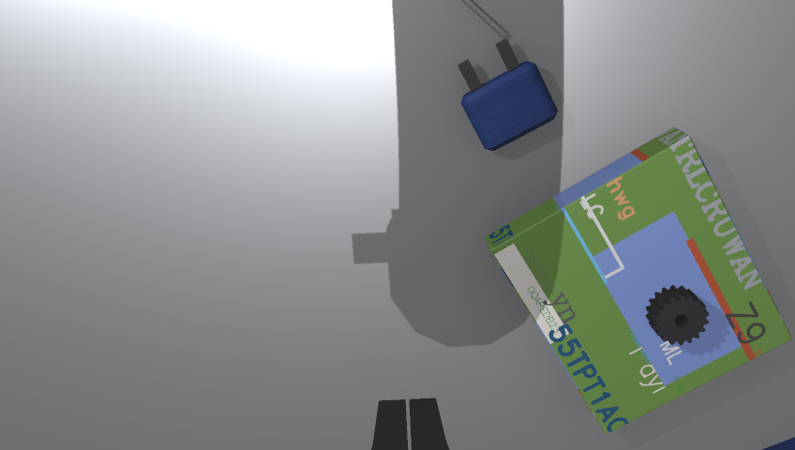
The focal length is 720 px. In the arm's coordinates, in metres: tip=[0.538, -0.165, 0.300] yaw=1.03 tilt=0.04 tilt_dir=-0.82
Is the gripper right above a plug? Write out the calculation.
Plug: at (506, 100)
Where the gripper would land: (400, 132)
Offset right in the picture ≈ 0.056 m
Offset up in the picture ≈ 0.017 m
Picture right, in the arm's axes = (cos(yaw), sin(yaw)) = (cos(1.03), sin(1.03)) = (0.515, 0.857)
Picture up, in the arm's axes = (-sin(yaw), cos(yaw)) = (-0.857, 0.515)
Move = offset right × picture right + offset up × picture up = 0.056 × (0.515, 0.857) + 0.017 × (-0.857, 0.515) = (0.014, 0.057) m
New position = tip + move = (0.538, -0.165) + (0.014, 0.057) = (0.552, -0.108) m
Distance to move = √(0.014² + 0.057²) = 0.059 m
Lined up (within 0.02 m)? 0.059 ≥ 0.02, so no
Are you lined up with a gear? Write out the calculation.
Gear: at (677, 315)
Where the gripper would land: (400, 132)
Offset right in the picture ≈ 0.144 m
Offset up in the picture ≈ -0.100 m
Picture right, in the arm's axes = (cos(yaw), sin(yaw)) = (cos(1.03), sin(1.03)) = (0.515, 0.857)
Picture up, in the arm's axes = (-sin(yaw), cos(yaw)) = (-0.857, 0.515)
Move = offset right × picture right + offset up × picture up = 0.144 × (0.515, 0.857) + (-0.100) × (-0.857, 0.515) = (0.160, 0.072) m
New position = tip + move = (0.538, -0.165) + (0.160, 0.072) = (0.698, -0.093) m
Distance to move = √(0.160² + 0.072²) = 0.175 m
Lined up (within 0.02 m)? 0.175 ≥ 0.02, so no
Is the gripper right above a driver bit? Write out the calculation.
Driver bit: at (486, 18)
Where the gripper would land: (400, 132)
Offset right in the picture ≈ 0.047 m
Offset up in the picture ≈ 0.058 m
Picture right, in the arm's axes = (cos(yaw), sin(yaw)) = (cos(1.03), sin(1.03)) = (0.515, 0.857)
Picture up, in the arm's axes = (-sin(yaw), cos(yaw)) = (-0.857, 0.515)
Move = offset right × picture right + offset up × picture up = 0.047 × (0.515, 0.857) + 0.058 × (-0.857, 0.515) = (-0.026, 0.070) m
New position = tip + move = (0.538, -0.165) + (-0.026, 0.070) = (0.512, -0.095) m
Distance to move = √((-0.026)² + 0.070²) = 0.075 m
Lined up (within 0.02 m)? 0.075 ≥ 0.02, so no
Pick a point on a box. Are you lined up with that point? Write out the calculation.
Box: at (620, 264)
Where the gripper would land: (400, 132)
Offset right in the picture ≈ 0.117 m
Offset up in the picture ≈ -0.074 m
Picture right, in the arm's axes = (cos(yaw), sin(yaw)) = (cos(1.03), sin(1.03)) = (0.515, 0.857)
Picture up, in the arm's axes = (-sin(yaw), cos(yaw)) = (-0.857, 0.515)
Move = offset right × picture right + offset up × picture up = 0.117 × (0.515, 0.857) + (-0.074) × (-0.857, 0.515) = (0.124, 0.062) m
New position = tip + move = (0.538, -0.165) + (0.124, 0.062) = (0.662, -0.103) m
Distance to move = √(0.124² + 0.062²) = 0.139 m
Lined up (within 0.02 m)? 0.139 ≥ 0.02, so no
